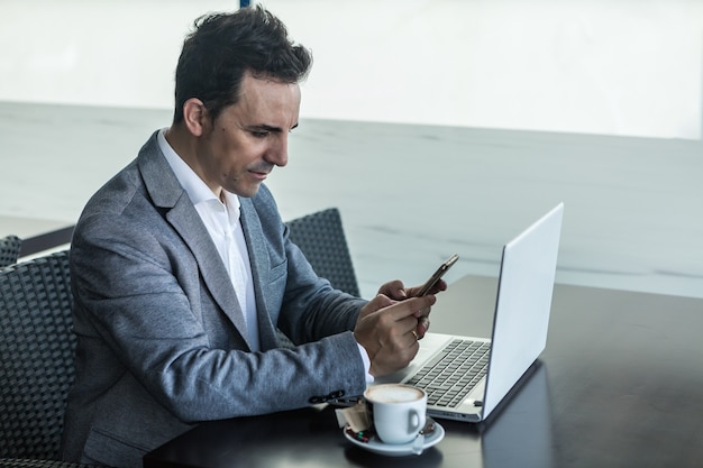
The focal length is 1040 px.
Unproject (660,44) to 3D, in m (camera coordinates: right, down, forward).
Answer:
(0.79, -0.48, 2.65)

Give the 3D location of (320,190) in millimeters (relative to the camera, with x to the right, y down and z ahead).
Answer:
(-94, -133, 3158)

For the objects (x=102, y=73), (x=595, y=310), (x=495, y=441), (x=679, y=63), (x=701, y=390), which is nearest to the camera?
(x=495, y=441)

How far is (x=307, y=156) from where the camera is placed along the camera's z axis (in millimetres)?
3154

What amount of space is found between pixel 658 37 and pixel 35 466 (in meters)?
1.93

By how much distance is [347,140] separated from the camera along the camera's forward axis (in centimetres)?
308

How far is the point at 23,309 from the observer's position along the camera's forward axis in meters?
1.63

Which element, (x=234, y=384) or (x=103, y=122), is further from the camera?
(x=103, y=122)

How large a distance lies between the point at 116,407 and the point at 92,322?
130 mm

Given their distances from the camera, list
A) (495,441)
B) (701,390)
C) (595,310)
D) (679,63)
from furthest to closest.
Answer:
(679,63) → (595,310) → (701,390) → (495,441)

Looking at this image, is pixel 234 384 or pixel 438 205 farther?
pixel 438 205

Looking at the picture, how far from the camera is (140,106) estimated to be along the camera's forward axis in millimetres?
3299

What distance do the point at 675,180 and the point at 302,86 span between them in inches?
43.5

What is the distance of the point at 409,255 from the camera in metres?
3.07

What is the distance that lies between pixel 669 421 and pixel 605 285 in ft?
4.66

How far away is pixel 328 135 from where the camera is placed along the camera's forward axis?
310 cm

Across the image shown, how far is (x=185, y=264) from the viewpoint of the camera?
154 centimetres

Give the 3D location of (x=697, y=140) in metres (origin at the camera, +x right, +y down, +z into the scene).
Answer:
(0.88, -0.24, 2.63)

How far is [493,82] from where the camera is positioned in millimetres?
2859

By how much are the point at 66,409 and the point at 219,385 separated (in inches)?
14.6

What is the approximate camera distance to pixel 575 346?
70.6 inches

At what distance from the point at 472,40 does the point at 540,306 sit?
1401 mm

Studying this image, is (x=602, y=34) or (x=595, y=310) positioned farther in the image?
(x=602, y=34)
